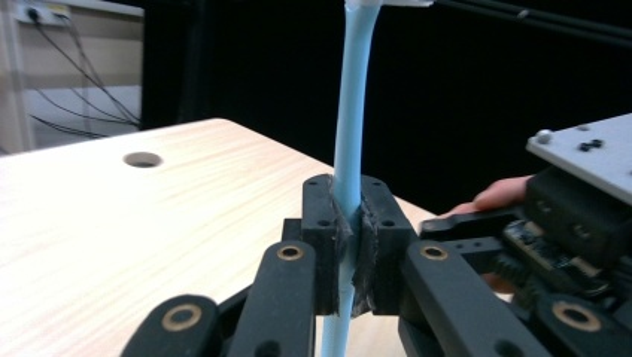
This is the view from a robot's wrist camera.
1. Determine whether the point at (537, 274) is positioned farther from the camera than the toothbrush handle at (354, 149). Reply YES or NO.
YES
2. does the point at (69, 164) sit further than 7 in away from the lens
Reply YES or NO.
YES
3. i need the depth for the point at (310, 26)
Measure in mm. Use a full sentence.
Measured from the camera, the point at (310, 26) is 1177 mm away.
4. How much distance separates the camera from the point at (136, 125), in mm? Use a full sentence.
Seen from the camera, the point at (136, 125) lies at a depth of 1737 mm.
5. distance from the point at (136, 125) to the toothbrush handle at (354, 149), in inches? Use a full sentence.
The distance of the point at (136, 125) from the toothbrush handle at (354, 149) is about 76.3 in.
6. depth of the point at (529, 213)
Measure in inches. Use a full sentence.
The point at (529, 213) is at a depth of 6.7 in.
